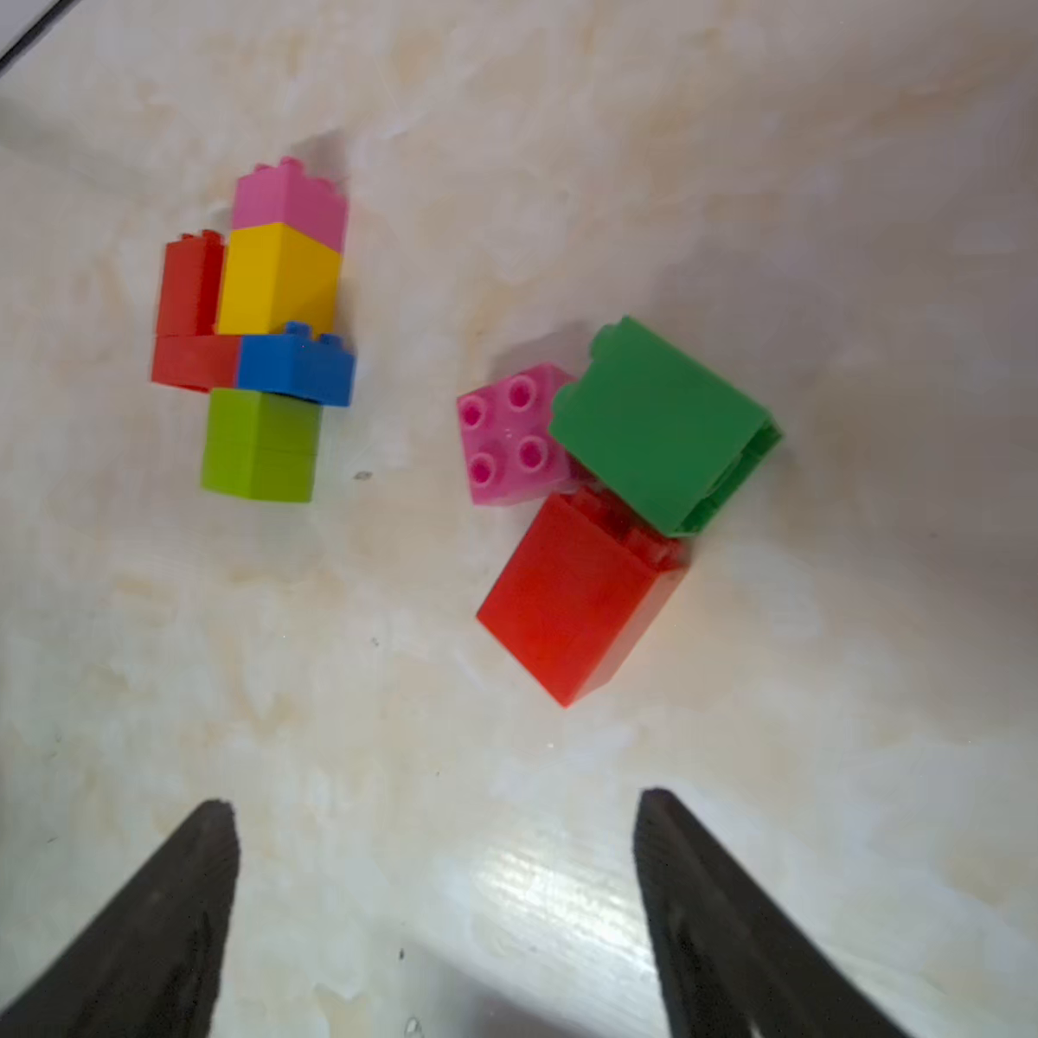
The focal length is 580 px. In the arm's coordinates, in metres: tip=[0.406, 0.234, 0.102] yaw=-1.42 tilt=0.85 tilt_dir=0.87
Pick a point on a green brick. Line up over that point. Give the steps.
Green brick: pixel (672, 438)
Where the gripper would land: (622, 728)
Gap right in the picture ≈ 0.025 m
Gap up in the picture ≈ 0.068 m
Picture right, in the arm's axes = (cos(yaw), sin(yaw)) = (cos(-1.42), sin(-1.42)) = (0.150, -0.989)
Picture up, in the arm's axes = (-sin(yaw), cos(yaw)) = (0.989, 0.150)
Move = gap right × picture right + gap up × picture up = 0.025 × (0.150, -0.989) + 0.068 × (0.989, 0.150) = (0.071, -0.015) m
Target = tip + move = (0.406, 0.234) + (0.071, -0.015) = (0.477, 0.219) m
Length of the move = √(0.071² + (-0.015)²) = 0.073 m
Lined up already (within 0.02 m)? 0.073 ≥ 0.02, so no
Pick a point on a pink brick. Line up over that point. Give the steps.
Pink brick: pixel (279, 196)
Where the gripper would land: (622, 728)
Gap right in the picture ≈ -0.104 m
Gap up in the picture ≈ 0.168 m
Picture right, in the arm's axes = (cos(yaw), sin(yaw)) = (cos(-1.42), sin(-1.42)) = (0.150, -0.989)
Picture up, in the arm's axes = (-sin(yaw), cos(yaw)) = (0.989, 0.150)
Move = gap right × picture right + gap up × picture up = -0.104 × (0.150, -0.989) + 0.168 × (0.989, 0.150) = (0.151, 0.128) m
Target = tip + move = (0.406, 0.234) + (0.151, 0.128) = (0.557, 0.362) m
Length of the move = √(0.151² + 0.128²) = 0.198 m
Lined up already (within 0.02 m)? 0.198 ≥ 0.02, so no
